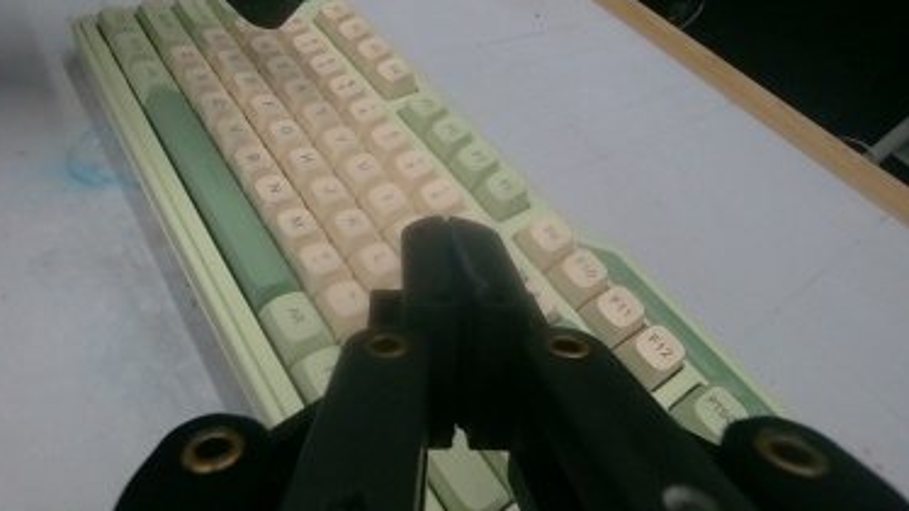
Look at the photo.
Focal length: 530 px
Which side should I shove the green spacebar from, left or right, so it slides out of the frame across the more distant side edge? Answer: Left
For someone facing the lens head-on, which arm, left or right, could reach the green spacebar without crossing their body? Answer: Right
